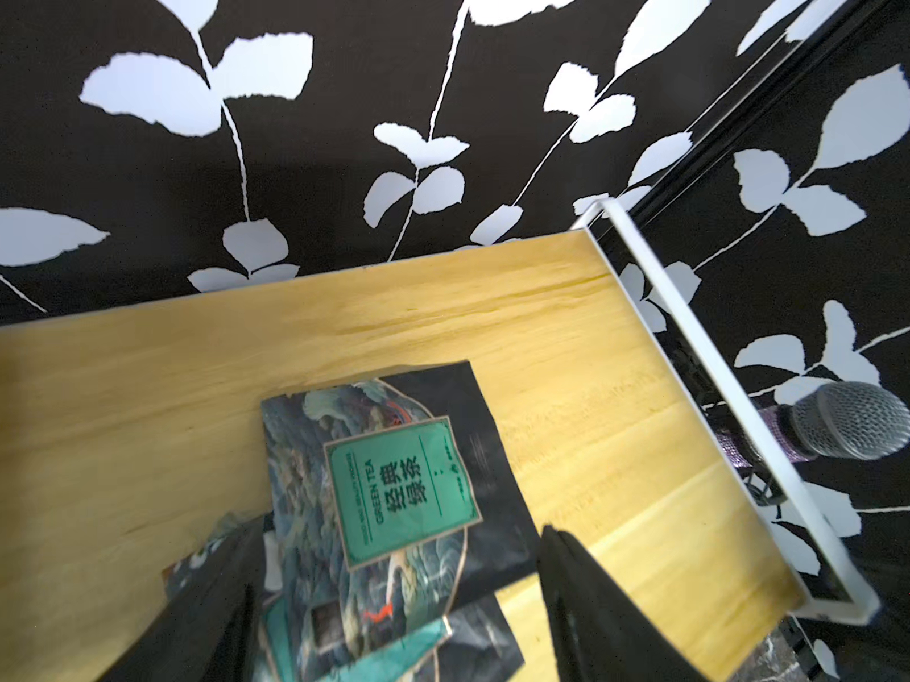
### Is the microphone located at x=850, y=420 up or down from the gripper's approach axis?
Move the gripper down.

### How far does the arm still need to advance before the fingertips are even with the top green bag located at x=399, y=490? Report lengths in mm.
I'd say 32 mm.

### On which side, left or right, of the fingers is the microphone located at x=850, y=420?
Going by the photo, right.

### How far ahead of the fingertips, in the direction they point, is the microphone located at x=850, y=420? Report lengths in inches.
The microphone located at x=850, y=420: 5.6 in.

